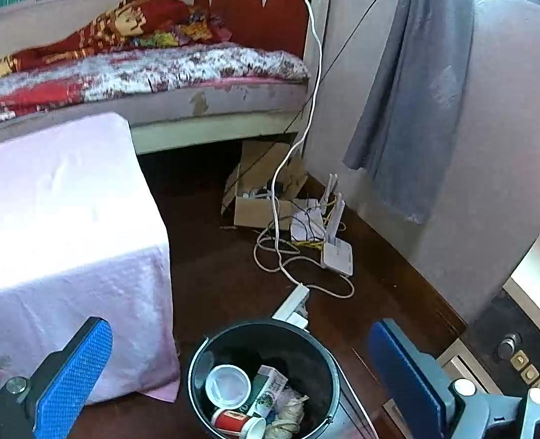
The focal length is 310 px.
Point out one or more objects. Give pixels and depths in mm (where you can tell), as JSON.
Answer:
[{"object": "white router", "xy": [339, 256], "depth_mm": 978}, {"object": "cardboard box", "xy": [261, 191]}, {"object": "white plastic cup", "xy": [229, 386], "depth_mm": 506}, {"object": "black trash bin", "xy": [316, 361], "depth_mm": 490}, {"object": "cabinet", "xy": [536, 351]}, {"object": "red paper cup", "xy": [239, 424], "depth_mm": 428}]

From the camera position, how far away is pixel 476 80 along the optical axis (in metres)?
0.59

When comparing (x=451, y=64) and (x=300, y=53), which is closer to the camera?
(x=451, y=64)

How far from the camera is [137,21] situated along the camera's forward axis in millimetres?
1225

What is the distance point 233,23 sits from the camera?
4.551 ft

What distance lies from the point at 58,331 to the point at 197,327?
43.2cm

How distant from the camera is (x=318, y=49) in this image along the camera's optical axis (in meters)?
0.98

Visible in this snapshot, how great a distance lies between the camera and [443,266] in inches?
32.07

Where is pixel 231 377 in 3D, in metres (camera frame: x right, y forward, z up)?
(-0.067, 0.515, -0.295)

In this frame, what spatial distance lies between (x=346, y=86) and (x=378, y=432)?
1049mm

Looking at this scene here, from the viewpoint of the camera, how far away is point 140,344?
0.46 meters

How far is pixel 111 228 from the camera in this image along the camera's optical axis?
0.36 m

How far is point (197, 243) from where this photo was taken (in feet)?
3.23

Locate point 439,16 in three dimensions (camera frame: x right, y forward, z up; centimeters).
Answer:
(38.0, 48.2, 43.9)

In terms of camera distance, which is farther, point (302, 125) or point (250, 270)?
point (302, 125)

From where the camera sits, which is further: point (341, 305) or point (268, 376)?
point (341, 305)

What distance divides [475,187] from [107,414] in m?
1.05

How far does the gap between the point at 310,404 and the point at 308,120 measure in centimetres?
95.1
